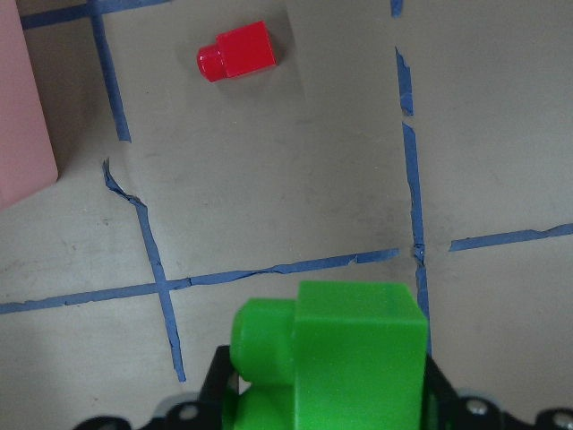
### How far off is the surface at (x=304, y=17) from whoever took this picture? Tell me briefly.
About 12.9 inches from the camera.

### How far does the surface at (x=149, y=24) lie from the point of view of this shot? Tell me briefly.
13.0 inches.

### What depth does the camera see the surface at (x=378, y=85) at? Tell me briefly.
Roughly 13.4 inches from the viewpoint.

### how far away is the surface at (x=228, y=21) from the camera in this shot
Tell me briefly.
Depth: 13.0 inches.

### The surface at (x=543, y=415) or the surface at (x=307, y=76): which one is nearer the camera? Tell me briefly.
Should be the surface at (x=543, y=415).

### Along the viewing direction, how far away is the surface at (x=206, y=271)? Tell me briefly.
I'd say 15.0 inches.

